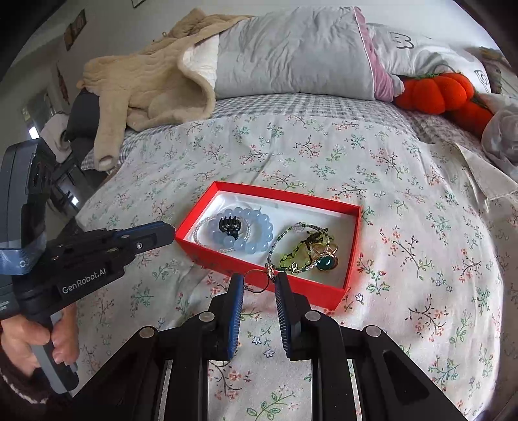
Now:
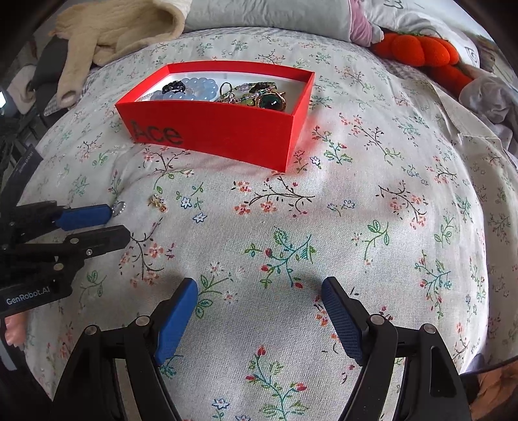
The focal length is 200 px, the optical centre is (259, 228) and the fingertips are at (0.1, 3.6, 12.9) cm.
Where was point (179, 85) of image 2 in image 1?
[236, 223]
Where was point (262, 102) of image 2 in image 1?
[318, 263]
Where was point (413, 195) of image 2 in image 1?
[436, 310]
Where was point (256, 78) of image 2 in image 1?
[307, 212]
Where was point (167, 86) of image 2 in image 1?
[224, 223]
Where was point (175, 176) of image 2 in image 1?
[245, 319]
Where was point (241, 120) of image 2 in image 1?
[304, 287]
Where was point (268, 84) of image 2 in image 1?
[320, 233]
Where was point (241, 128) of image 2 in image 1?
[302, 290]
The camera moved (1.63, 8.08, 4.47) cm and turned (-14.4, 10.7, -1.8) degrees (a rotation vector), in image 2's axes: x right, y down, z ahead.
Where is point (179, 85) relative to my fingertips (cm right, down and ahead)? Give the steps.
In image 1: (236, 223)
Lens distortion: too large to triangulate
Estimated depth ≈ 14.3 cm
Right of the camera ≈ -7.6 cm
Down from the camera ≈ -13.6 cm
From the fingertips = (right, down, depth) - fingertips = (-7.6, -13.6, 14.3) - (0.1, 3.6, 12.9) = (-7.7, -17.2, 1.4) cm
Between the fingers? no
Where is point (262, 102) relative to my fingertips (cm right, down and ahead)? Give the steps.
In image 1: (318, 263)
Lens distortion: too large to triangulate
Estimated depth ≈ 12.7 cm
Right of the camera ≈ 0.2 cm
Down from the camera ≈ -9.3 cm
From the fingertips = (right, down, depth) - fingertips = (0.2, -9.3, 12.7) - (0.1, 3.6, 12.9) = (0.1, -12.9, -0.2) cm
Between the fingers? no
